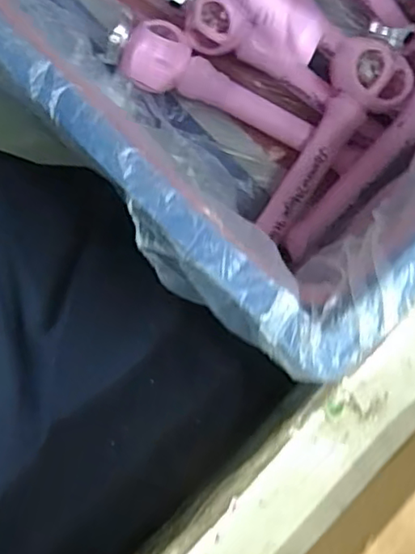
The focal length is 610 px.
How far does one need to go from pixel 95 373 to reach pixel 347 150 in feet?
1.40

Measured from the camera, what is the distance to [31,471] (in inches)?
20.35

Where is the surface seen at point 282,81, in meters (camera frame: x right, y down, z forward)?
(0.095, -0.248, 0.742)

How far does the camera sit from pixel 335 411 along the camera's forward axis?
38.0cm

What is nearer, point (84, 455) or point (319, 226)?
point (84, 455)

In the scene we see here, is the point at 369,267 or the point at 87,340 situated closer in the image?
the point at 369,267

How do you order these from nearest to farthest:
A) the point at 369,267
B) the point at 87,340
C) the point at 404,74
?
the point at 369,267 → the point at 87,340 → the point at 404,74

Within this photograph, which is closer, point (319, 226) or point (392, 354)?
point (392, 354)

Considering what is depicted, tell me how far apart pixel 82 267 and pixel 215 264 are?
0.523 feet

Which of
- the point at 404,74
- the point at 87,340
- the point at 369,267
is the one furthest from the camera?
the point at 404,74

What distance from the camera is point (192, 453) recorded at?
1.666ft

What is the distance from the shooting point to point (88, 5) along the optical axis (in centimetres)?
78.1

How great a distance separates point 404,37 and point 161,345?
1.475 ft

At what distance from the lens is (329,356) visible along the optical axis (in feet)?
1.18

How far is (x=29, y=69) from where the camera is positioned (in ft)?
1.20

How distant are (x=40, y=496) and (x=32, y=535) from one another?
0.094 feet

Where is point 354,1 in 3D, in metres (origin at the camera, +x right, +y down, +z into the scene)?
(0.197, -0.368, 0.769)

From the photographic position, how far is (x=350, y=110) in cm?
69.3

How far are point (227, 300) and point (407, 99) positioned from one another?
1.517 feet

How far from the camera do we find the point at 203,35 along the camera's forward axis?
2.389 feet

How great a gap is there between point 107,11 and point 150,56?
13.3 centimetres

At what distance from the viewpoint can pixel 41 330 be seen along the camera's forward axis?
477 mm

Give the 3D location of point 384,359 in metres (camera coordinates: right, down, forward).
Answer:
(0.109, 0.049, 0.381)
